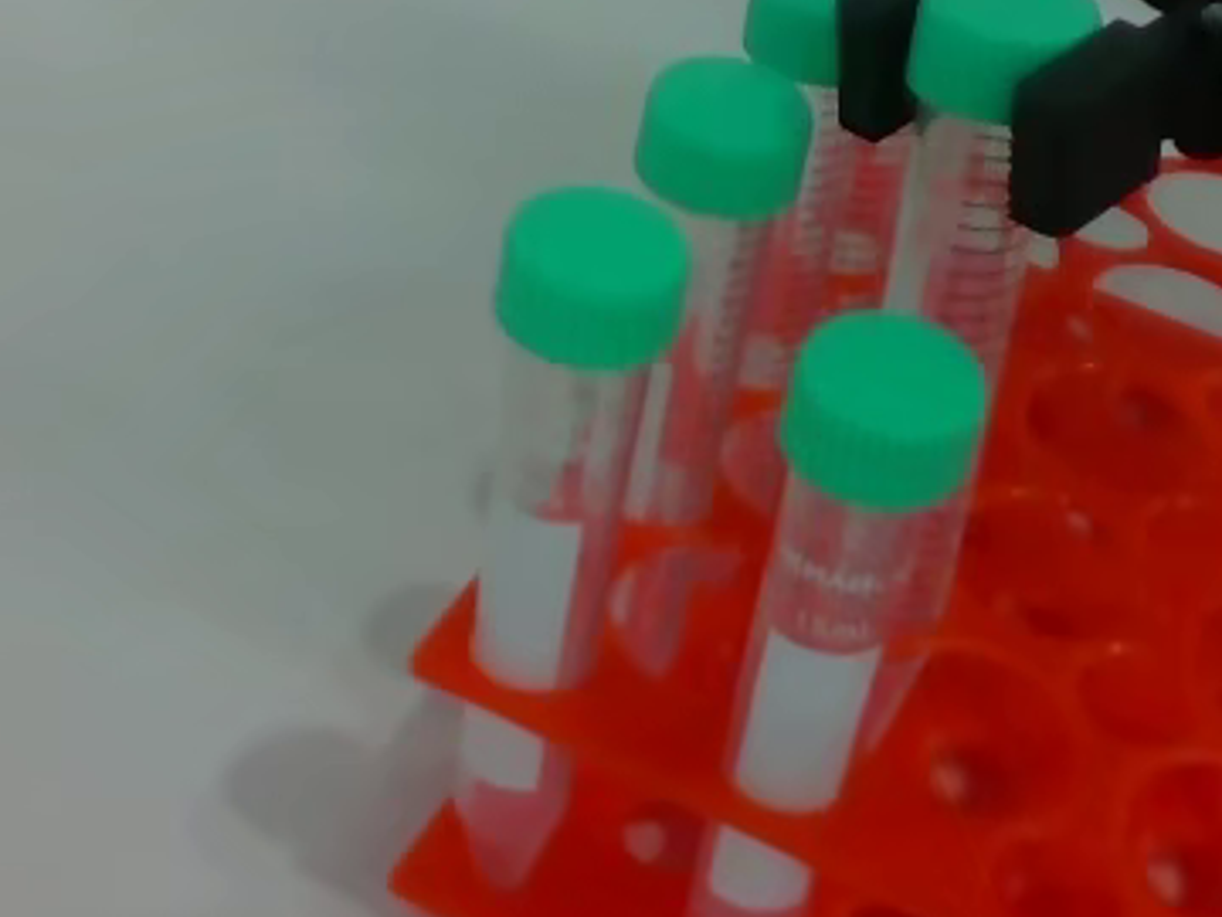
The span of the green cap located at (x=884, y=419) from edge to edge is 0.8 inches.
